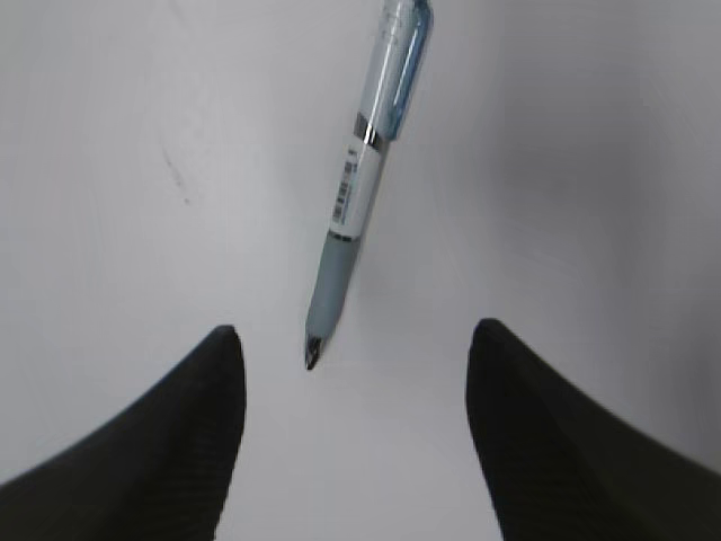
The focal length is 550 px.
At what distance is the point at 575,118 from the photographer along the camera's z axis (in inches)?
7.25

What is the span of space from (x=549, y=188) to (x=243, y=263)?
0.111m

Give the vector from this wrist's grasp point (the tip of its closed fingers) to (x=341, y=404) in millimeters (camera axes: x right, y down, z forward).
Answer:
(-7, 35, 97)

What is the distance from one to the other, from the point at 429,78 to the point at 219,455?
0.131 metres

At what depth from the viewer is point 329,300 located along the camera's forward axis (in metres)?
0.194

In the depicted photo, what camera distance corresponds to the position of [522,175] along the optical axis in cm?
19.0

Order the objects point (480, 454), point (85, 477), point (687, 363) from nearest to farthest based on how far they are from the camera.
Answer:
point (85, 477), point (480, 454), point (687, 363)

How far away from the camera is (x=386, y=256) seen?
199mm

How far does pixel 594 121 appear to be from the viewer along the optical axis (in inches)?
7.26

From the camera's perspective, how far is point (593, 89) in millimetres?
181

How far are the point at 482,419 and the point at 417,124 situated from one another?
0.106 meters

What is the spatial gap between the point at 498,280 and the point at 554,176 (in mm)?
41

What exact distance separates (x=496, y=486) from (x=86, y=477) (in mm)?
70

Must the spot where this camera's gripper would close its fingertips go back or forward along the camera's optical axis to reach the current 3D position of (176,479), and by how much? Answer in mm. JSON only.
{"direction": "back", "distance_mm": 41}

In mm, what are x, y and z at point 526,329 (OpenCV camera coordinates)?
(62, 30, 209)

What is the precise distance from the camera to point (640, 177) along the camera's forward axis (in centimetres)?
19.1

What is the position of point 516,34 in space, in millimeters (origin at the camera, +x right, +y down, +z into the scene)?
(49, -68, 176)

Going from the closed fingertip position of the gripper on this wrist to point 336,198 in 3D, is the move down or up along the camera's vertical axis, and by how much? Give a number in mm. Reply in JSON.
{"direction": "up", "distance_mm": 43}

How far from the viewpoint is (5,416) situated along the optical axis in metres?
0.219

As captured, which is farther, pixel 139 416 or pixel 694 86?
pixel 694 86

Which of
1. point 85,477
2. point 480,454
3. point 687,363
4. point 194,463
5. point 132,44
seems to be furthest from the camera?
point 687,363

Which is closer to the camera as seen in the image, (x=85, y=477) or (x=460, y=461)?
(x=85, y=477)

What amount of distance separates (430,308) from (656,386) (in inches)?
3.73

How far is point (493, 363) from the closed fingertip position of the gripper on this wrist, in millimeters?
33

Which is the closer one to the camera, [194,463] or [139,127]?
[194,463]

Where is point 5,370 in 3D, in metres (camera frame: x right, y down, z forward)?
(-0.136, 0.046, 0.213)

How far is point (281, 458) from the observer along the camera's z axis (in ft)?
0.742
